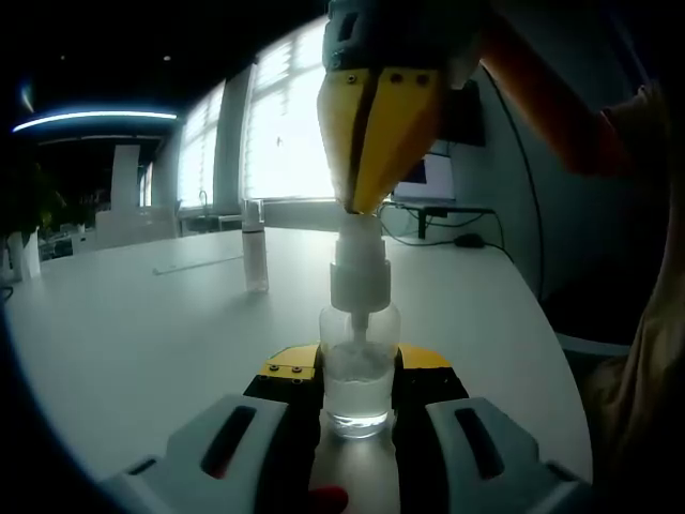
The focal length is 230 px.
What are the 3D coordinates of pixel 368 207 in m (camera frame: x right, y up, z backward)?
(0.007, 0.014, -0.076)

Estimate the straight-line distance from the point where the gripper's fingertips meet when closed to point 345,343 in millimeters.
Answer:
47

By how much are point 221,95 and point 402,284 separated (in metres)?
3.535

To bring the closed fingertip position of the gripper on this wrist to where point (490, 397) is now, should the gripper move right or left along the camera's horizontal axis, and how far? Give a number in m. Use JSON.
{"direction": "right", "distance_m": 0.089}

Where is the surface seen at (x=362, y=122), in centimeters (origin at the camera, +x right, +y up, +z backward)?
(0.5, 4.5, -7.4)

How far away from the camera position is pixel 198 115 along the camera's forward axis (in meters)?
2.750

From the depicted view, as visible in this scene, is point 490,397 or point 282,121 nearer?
point 490,397

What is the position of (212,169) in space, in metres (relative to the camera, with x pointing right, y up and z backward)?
(-1.776, 1.015, -2.444)

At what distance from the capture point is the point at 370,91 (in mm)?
74

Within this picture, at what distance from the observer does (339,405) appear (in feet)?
0.269

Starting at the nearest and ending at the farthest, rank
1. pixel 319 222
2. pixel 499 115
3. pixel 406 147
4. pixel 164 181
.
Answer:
pixel 406 147, pixel 499 115, pixel 319 222, pixel 164 181

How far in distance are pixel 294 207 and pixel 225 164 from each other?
1288 millimetres

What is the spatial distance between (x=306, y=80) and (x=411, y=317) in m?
2.024

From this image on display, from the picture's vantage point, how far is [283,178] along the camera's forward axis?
5.813 ft

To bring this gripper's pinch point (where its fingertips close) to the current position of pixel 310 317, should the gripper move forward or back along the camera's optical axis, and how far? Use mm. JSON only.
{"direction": "forward", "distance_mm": 95}

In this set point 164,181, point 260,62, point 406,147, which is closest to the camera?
point 406,147

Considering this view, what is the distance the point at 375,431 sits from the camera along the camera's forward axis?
0.274ft

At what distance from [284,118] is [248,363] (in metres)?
2.030

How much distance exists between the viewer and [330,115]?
3.12 inches

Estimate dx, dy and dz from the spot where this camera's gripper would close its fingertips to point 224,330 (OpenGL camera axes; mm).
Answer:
(-115, -27, -56)

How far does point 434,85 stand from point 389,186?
1.72 inches

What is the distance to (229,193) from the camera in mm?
2200

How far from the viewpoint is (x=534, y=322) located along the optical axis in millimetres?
168

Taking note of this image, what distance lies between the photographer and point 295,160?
167.5cm

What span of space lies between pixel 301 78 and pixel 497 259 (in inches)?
79.42

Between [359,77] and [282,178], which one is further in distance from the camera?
[282,178]

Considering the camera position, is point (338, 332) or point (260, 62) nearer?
point (338, 332)
